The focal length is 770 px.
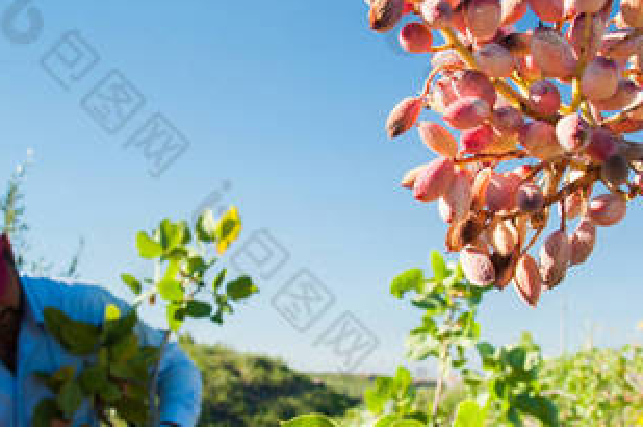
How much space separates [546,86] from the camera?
1.66 feet

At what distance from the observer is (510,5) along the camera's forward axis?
0.54 metres

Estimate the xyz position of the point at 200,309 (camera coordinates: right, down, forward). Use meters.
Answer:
(-0.27, 0.21, 1.67)

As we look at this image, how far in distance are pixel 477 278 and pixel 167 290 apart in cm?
116

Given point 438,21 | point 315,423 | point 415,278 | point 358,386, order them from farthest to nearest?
point 358,386 → point 415,278 → point 315,423 → point 438,21

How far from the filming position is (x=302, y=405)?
814 cm

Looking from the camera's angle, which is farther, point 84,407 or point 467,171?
point 84,407

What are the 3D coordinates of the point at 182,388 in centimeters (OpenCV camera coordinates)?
(-40, 51, 219)

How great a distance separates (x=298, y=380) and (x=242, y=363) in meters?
0.79

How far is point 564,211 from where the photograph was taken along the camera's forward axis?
53 cm

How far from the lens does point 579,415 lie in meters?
4.81

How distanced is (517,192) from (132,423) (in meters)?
1.68

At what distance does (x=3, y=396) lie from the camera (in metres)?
2.14

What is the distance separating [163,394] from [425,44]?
5.99ft

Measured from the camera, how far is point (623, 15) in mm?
534

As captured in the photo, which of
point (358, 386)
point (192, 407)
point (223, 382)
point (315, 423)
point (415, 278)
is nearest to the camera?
point (315, 423)

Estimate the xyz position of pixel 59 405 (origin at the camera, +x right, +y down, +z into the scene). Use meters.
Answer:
(-0.65, 0.47, 1.85)

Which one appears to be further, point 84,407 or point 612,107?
point 84,407

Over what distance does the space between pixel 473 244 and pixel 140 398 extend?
1515 mm

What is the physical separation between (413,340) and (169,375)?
28.6 inches

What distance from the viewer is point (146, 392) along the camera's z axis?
73.5 inches

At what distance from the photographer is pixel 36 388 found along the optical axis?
6.98 ft
